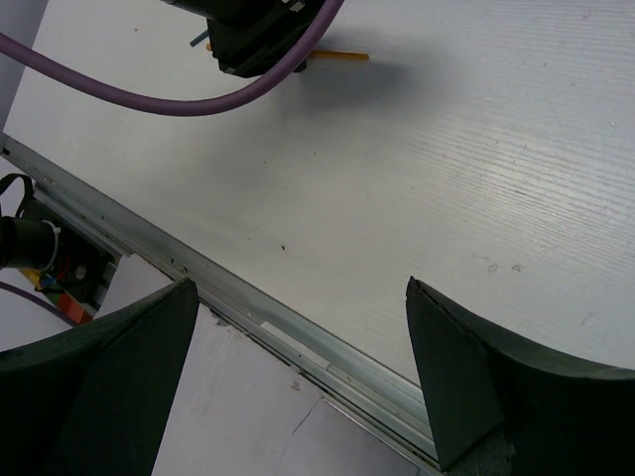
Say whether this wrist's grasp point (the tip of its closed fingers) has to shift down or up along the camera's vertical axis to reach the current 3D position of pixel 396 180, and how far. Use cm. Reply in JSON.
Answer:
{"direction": "up", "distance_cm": 6.7}

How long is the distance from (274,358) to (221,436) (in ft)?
0.325

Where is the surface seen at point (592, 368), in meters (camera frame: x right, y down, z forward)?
(0.050, 0.023, 0.069)

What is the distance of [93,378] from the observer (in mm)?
80

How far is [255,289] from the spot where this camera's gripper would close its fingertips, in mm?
221

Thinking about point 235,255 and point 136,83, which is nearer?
point 235,255

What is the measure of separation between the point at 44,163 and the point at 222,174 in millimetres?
358

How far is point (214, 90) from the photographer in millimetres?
416

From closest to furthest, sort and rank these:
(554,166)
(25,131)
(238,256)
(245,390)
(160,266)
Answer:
(554,166) < (245,390) < (238,256) < (160,266) < (25,131)

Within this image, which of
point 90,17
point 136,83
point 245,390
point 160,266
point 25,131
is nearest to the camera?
point 245,390

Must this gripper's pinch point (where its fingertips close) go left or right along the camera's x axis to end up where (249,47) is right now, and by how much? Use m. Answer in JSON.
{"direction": "left", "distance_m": 0.043}

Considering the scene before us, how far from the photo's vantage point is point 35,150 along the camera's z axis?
58.3 cm

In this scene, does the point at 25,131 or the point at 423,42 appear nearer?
the point at 423,42

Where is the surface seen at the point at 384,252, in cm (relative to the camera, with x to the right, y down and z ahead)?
(5.2, 0.7, 30.7)

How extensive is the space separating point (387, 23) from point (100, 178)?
15.40 inches

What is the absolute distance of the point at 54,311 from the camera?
0.490 metres

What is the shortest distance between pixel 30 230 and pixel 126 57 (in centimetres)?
24.9

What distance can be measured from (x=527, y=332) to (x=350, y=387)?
0.136 metres

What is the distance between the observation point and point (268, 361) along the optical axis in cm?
33.0

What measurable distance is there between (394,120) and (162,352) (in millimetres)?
265

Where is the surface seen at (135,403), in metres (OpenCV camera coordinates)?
(-0.047, 0.041, 0.098)

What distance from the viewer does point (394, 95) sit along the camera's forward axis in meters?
0.319

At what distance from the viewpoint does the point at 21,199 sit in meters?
0.570

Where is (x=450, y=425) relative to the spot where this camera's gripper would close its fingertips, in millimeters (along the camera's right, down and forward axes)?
(41, 31, -48)

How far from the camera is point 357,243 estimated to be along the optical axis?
1.045 feet

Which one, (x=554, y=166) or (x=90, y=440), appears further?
(x=554, y=166)

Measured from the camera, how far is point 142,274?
0.429 meters
